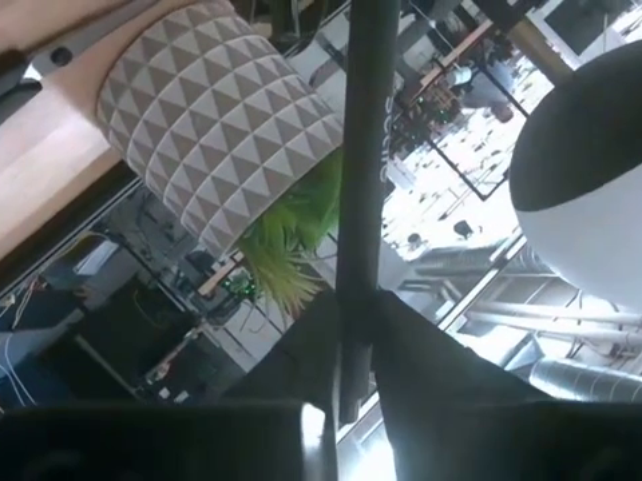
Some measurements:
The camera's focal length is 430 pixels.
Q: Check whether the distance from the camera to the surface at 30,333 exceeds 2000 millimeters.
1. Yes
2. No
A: 1.
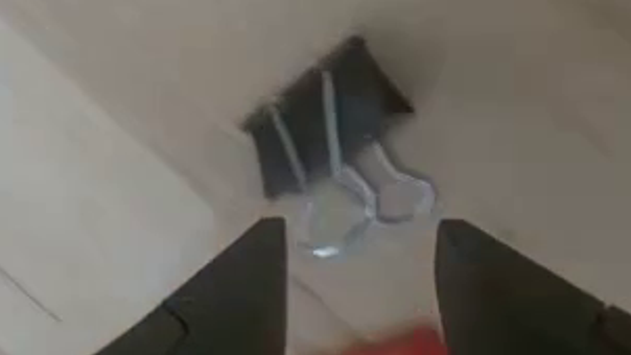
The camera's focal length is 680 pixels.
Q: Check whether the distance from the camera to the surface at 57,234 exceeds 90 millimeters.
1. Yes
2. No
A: 1.
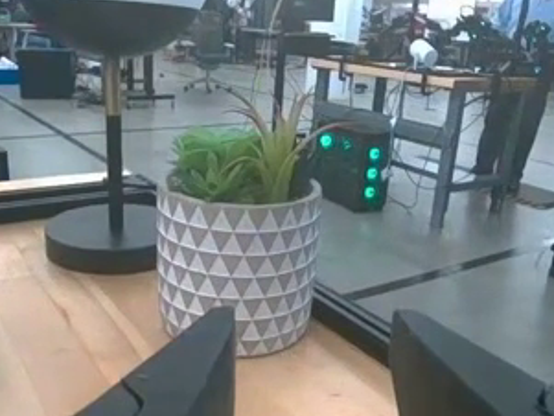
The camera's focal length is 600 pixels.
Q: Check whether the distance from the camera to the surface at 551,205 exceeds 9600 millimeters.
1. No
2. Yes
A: 1.
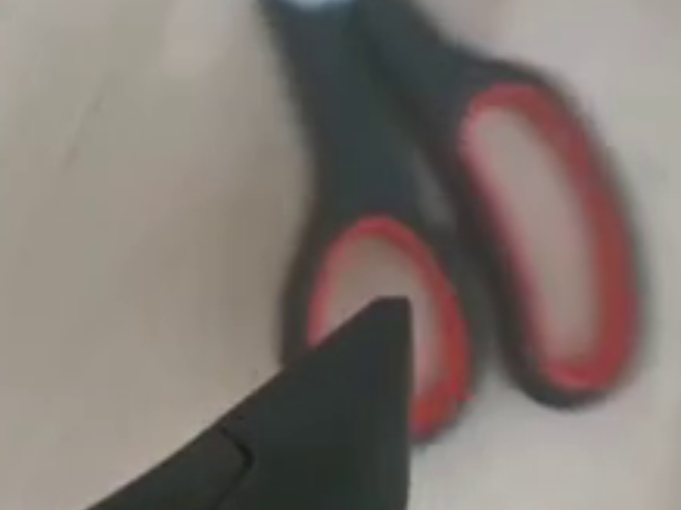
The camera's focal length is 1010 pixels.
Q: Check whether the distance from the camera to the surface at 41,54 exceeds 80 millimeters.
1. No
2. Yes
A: 2.
